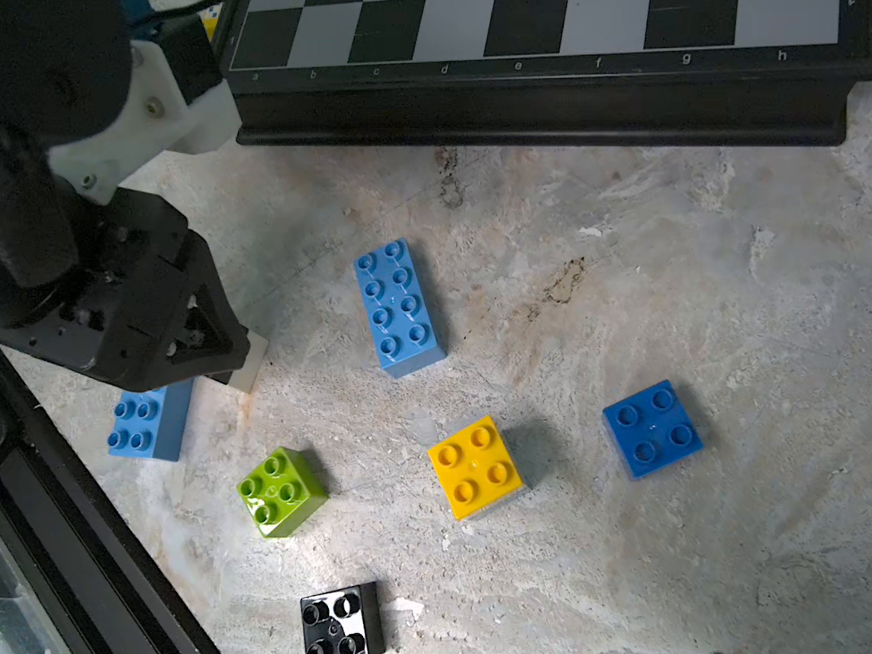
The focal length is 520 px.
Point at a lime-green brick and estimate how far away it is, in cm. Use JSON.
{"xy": [284, 494], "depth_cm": 25.5}
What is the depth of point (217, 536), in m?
0.281
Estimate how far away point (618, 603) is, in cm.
22.9
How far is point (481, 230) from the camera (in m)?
0.280
